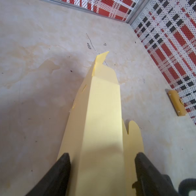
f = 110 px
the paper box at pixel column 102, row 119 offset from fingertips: Left: 0.0 cm, up: 2.2 cm and forward: 2.5 cm
